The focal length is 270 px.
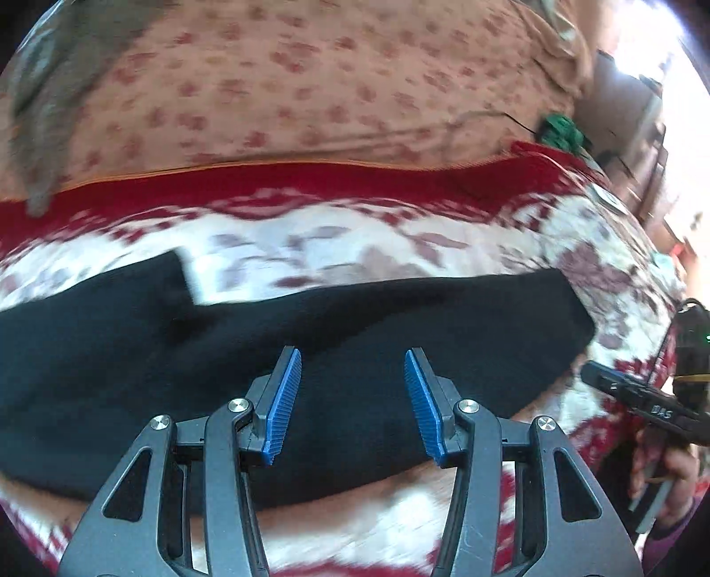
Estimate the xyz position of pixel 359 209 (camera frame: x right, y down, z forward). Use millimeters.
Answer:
(9, -91, 297)

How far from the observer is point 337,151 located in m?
0.356

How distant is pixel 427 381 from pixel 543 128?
71.1 centimetres

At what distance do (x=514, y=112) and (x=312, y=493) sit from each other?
68.1 centimetres

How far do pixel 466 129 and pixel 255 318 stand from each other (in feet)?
1.571

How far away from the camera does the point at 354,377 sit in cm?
14.6

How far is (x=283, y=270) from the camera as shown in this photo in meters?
0.215

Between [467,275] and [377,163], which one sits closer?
[467,275]

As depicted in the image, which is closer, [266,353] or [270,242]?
[266,353]

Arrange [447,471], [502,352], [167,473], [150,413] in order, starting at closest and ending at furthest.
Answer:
[167,473] → [150,413] → [447,471] → [502,352]

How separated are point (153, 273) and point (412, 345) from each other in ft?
0.552

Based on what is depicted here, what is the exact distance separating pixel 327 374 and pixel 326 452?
0.043 metres

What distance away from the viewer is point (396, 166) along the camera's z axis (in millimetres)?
400

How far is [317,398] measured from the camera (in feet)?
0.442

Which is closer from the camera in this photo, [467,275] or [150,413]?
[150,413]

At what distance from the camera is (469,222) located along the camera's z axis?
13.69 inches

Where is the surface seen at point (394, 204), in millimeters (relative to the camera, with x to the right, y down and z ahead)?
(54, -108, 329)

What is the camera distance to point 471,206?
0.400 m

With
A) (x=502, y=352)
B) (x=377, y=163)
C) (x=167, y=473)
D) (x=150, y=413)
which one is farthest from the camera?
(x=377, y=163)

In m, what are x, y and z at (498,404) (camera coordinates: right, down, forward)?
(0.097, 0.075, 0.151)

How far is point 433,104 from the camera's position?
37.3 centimetres

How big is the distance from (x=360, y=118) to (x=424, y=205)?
0.531ft

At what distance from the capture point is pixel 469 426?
69 millimetres
